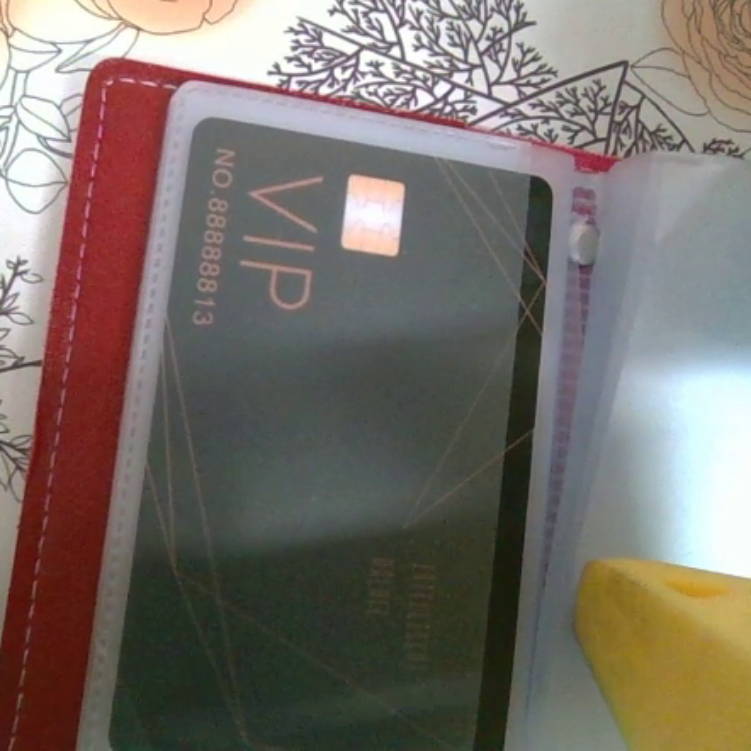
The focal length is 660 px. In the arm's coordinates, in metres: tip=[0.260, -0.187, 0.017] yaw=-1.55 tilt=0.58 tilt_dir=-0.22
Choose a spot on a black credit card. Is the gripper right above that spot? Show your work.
Black credit card: at (332, 529)
Going straight down, the gripper lands at: (298, 586)
Error right in the picture ≈ 0.004 m
Error up in the picture ≈ 0.008 m
Picture right, in the arm's axes = (cos(yaw), sin(yaw)) = (cos(-1.55), sin(-1.55)) = (0.021, -1.000)
Picture up, in the arm's axes = (-sin(yaw), cos(yaw)) = (1.000, 0.021)
Move = error right · picture right + error up · picture up = 0.004 · (0.021, -1.000) + 0.008 · (1.000, 0.021) = (0.008, -0.004) m
Target = tip + move = (0.260, -0.187) + (0.008, -0.004) = (0.268, -0.191) m
Length of the move = √(0.008² + (-0.004)²) = 0.009 m
Lined up (within 0.02 m)? 0.009 < 0.02, so yes
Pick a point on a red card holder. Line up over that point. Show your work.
Red card holder: at (39, 682)
Going straight down, the gripper lands at: (298, 586)
Error right in the picture ≈ -0.035 m
Error up in the picture ≈ -0.011 m
Picture right, in the arm's axes = (cos(yaw), sin(yaw)) = (cos(-1.55), sin(-1.55)) = (0.021, -1.000)
Picture up, in the arm's axes = (-sin(yaw), cos(yaw)) = (1.000, 0.021)
Move = error right · picture right + error up · picture up = -0.035 · (0.021, -1.000) + (-0.011) · (1.000, 0.021) = (-0.012, 0.035) m
Target = tip + move = (0.260, -0.187) + (-0.012, 0.035) = (0.248, -0.152) m
Length of the move = √((-0.012)² + 0.035²) = 0.037 m
Lined up before moving (within 0.02 m)? 0.037 ≥ 0.02, so no
